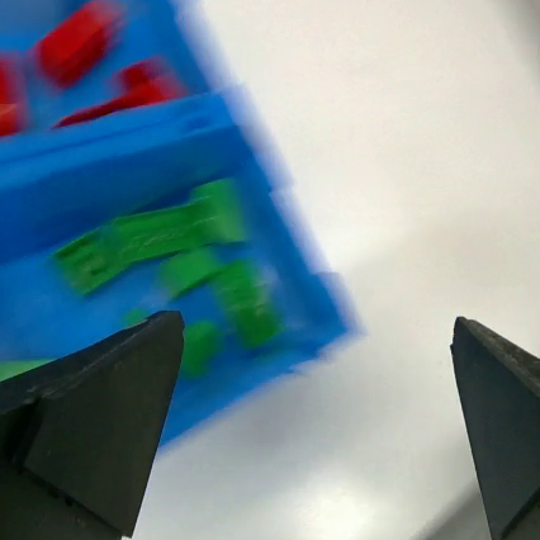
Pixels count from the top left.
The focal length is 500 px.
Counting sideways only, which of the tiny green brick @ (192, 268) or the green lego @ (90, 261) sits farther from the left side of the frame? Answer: the tiny green brick
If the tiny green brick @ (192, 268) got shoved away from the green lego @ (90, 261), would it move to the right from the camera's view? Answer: yes
